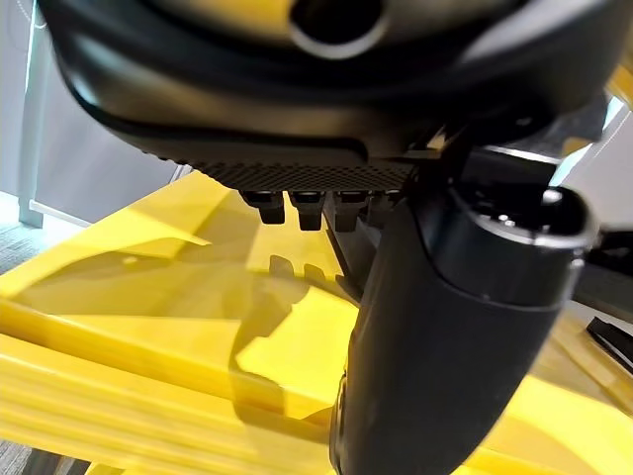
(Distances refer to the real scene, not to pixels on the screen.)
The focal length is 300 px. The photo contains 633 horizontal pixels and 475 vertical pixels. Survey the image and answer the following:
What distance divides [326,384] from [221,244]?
102mm

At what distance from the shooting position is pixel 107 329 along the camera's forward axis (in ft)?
0.345

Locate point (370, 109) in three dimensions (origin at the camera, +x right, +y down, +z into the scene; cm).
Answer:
(0.7, -2.4, 5.1)

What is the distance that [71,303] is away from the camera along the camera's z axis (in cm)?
10.5

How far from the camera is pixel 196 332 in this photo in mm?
121

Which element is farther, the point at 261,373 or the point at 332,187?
the point at 261,373

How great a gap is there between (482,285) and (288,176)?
0.051 meters

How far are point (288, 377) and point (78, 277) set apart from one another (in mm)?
89

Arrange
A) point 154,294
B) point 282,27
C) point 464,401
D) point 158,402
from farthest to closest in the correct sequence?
1. point 154,294
2. point 158,402
3. point 464,401
4. point 282,27

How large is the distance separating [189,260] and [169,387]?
69 millimetres

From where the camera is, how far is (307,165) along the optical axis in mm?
67

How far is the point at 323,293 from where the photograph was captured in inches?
7.20

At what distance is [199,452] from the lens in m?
0.105

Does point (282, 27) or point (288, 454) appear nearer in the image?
point (282, 27)

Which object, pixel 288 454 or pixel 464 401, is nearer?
pixel 464 401

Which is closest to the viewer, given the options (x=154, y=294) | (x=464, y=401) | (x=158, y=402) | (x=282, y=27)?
(x=282, y=27)

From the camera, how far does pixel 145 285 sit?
12.9 centimetres

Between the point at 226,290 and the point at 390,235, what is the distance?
0.109 meters

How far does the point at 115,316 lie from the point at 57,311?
0.016 metres

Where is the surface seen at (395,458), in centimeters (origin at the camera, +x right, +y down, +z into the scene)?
(1.6, 5.3, 7.7)

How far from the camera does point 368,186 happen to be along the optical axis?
7.9cm

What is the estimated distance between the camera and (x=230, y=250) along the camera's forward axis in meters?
0.178

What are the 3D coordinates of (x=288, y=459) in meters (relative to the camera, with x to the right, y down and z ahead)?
(-0.015, 0.075, 0.108)
